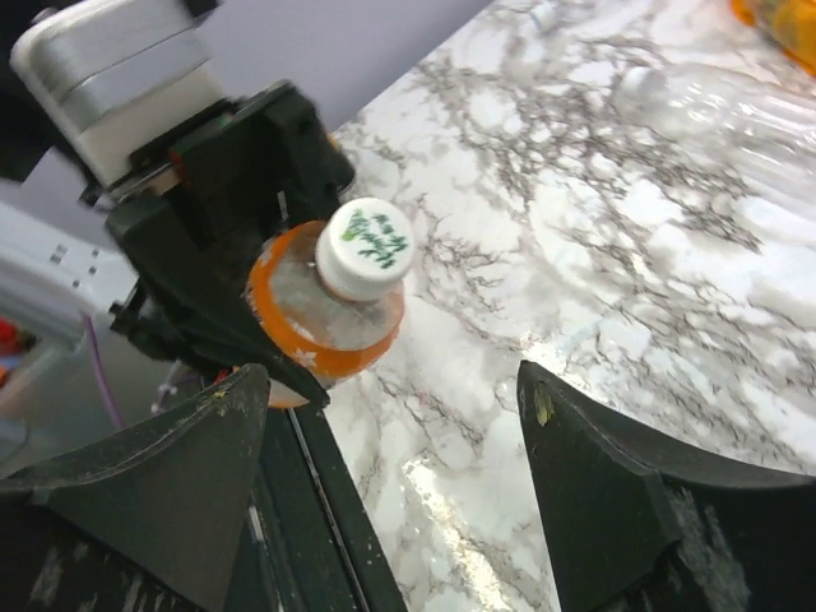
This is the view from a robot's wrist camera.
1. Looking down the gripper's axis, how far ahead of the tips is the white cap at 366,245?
3.9 cm more.
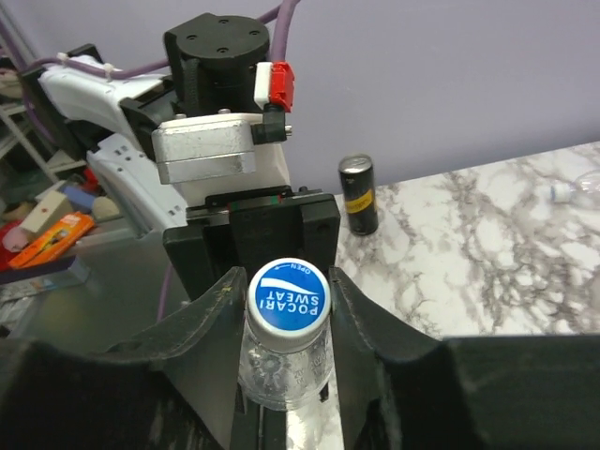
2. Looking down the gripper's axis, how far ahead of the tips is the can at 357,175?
34.9 cm more.
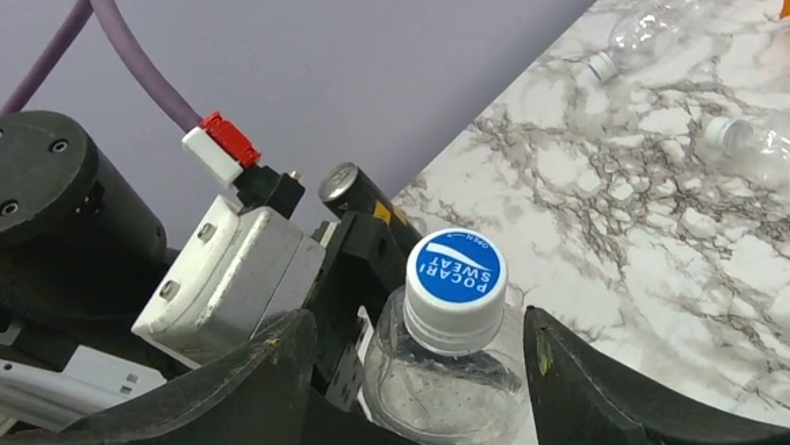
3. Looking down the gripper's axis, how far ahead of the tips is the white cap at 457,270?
1.4 cm more.
